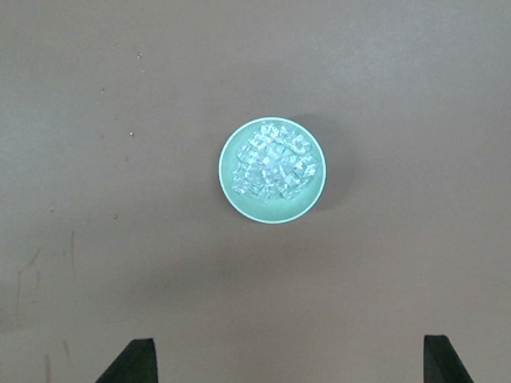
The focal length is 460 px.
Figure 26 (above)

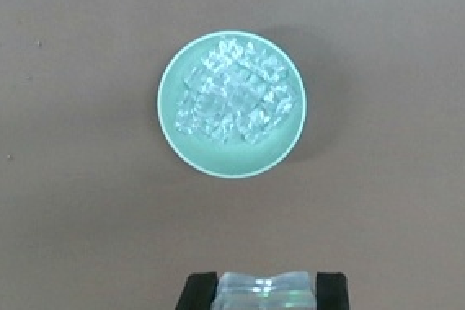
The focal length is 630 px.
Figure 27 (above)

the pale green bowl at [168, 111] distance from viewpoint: 58.3 centimetres
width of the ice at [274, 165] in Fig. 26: 10.2 centimetres
